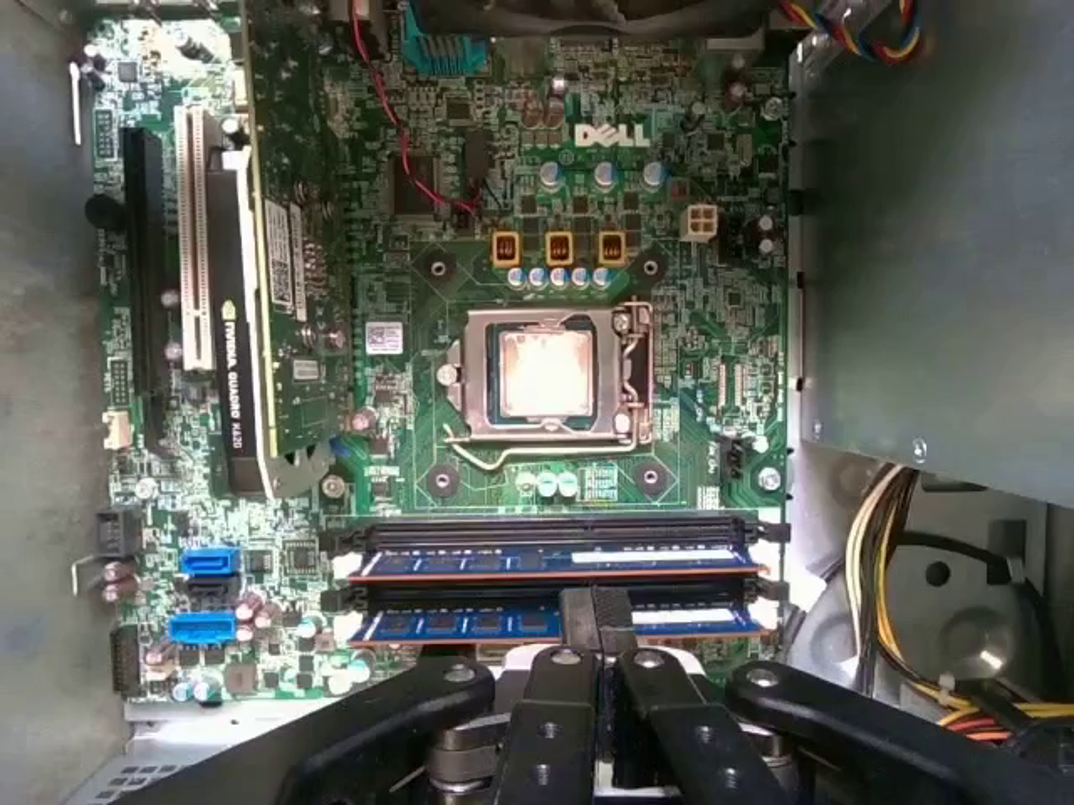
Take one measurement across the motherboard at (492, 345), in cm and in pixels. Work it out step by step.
Actual size ≈ 24.4 cm
Endpoints: (104, 355), (785, 339)
Size in pixels = sqrt((785 - 104)^2 + (355 - 339)^2) = 681 px
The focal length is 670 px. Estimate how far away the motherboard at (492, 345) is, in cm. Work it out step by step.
Depth = focal length * actual size / size in pixels = 670 * 24.4 / 681 = 24.0 cm
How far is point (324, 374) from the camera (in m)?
0.202
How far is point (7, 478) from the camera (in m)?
0.194
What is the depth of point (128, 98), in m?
0.228
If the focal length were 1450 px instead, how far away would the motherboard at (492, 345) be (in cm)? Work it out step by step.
Depth = focal length * actual size / size in pixels = 1450 * 24.4 / 681 = 52.0 cm
